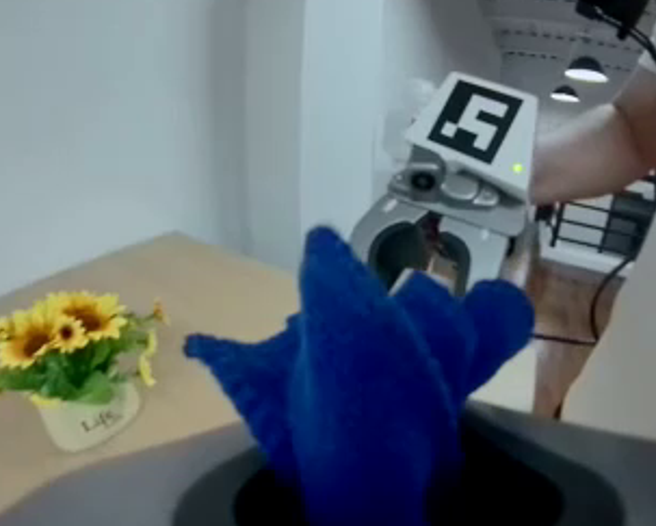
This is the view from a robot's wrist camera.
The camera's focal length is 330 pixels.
**the surface at [169, 29] further from lens than the bunched blue cloth at [373, 427]
(yes/no)**
yes

**what is distance of the surface at [308, 120] to the camera
(in mm) Tell me briefly.**
Depth: 938 mm.

**distance from the surface at [397, 468] to the surface at [375, 457]? (in mm) Tell me briefly.**
6 mm

**depth from camera for the surface at [98, 193]
(in mm) Tell me briefly.**
Estimated at 717 mm.

**how far is the bunched blue cloth at [373, 427] from the surface at [98, 193] in real life
(in mm) Tell me briefly.**
Looks like 886 mm.

**which is nearer, the surface at [505, 399] or the surface at [397, 468]
Tell me briefly.**
Going with the surface at [397, 468].

**For this image, determine the depth of the surface at [312, 150]. (in mm) Answer in a sentence.**
The surface at [312, 150] sits about 993 mm away.

**Estimate the camera's range to the surface at [375, 457]. (in mm) Tell me briefly.**
67 mm or so.

